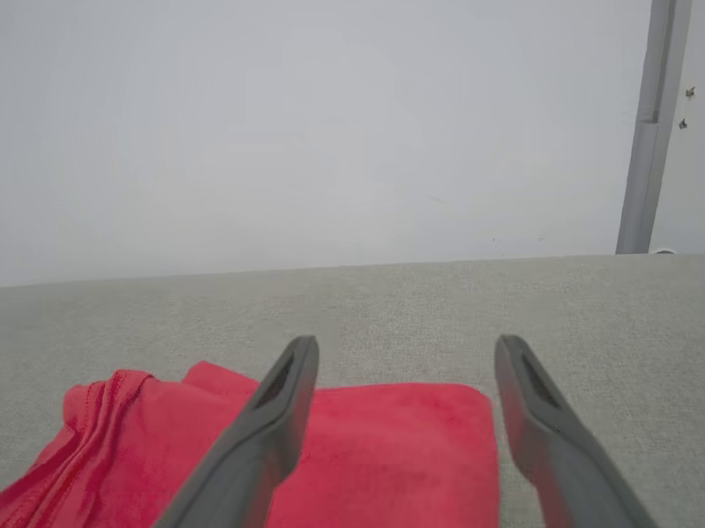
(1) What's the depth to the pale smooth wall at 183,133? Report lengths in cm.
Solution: 58.9 centimetres.
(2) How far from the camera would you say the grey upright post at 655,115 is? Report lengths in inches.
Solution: 19.5 inches.
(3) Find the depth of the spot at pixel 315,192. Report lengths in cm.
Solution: 60.4 centimetres.
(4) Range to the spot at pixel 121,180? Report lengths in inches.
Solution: 24.7 inches.
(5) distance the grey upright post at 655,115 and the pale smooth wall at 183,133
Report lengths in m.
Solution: 0.597 metres.
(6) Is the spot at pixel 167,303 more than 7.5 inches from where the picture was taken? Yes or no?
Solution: Yes.
